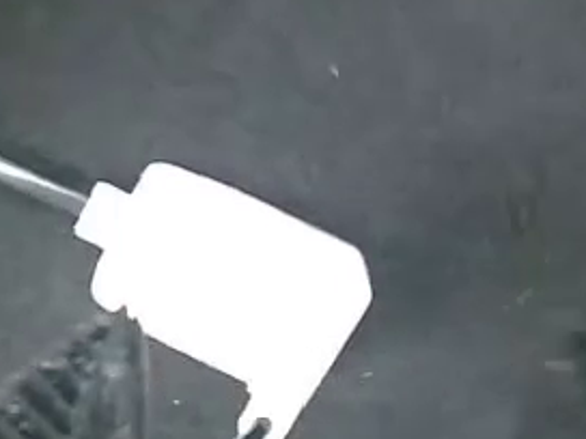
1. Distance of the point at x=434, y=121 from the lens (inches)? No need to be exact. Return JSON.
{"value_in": 8}
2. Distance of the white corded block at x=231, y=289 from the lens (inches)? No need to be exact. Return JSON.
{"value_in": 7}
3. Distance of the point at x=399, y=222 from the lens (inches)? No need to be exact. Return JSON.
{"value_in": 8}
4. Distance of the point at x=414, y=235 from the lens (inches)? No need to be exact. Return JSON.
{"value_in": 8}
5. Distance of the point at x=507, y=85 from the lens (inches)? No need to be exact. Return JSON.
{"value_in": 7}
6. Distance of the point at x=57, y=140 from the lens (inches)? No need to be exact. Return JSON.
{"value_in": 7}
